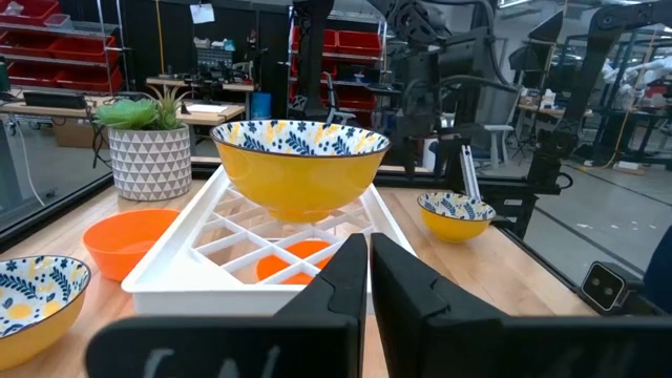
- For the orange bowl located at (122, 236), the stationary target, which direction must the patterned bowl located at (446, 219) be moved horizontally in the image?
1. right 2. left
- 2
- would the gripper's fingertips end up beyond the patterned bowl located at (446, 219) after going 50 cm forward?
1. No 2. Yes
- 2
